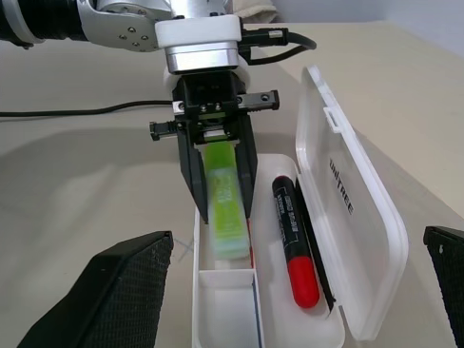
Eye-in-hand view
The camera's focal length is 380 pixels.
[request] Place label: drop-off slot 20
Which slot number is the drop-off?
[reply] Slot 20
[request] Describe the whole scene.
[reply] A white case with compartments lies open on a pale surface, with a black marker with a red end inside it. A robot gripper reaches down from above, holding a green and whitish object over the case. Dark gripper fingers show at the lower left and right edges, and a black cable runs across the surface behind.
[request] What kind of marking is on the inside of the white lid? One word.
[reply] Lettering
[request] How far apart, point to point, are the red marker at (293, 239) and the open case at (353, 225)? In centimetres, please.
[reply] 5.9
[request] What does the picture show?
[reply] A robot arm's gripper holds a greenish object over an open white case on a table.
